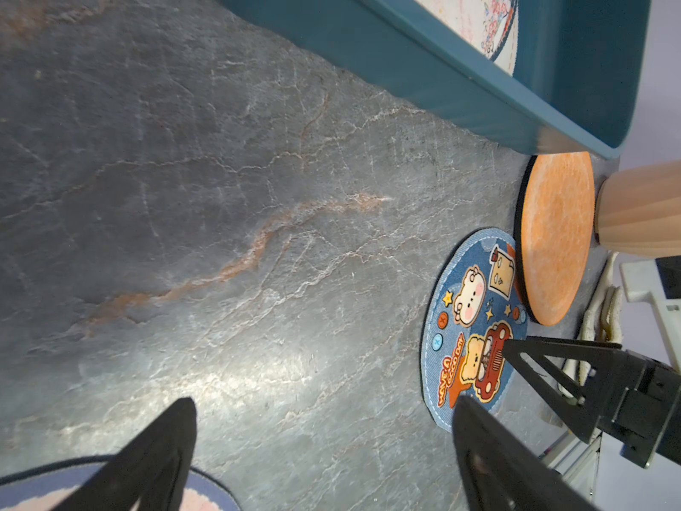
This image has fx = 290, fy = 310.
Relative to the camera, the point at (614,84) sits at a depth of 254 mm.
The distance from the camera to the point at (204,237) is 129 mm.
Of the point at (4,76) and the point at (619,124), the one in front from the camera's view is the point at (4,76).
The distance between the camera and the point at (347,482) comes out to 202 mm.
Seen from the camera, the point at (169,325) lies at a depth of 124 mm.
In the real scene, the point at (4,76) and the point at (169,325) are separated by 101 mm, point to point.
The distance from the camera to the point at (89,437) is 111 mm.
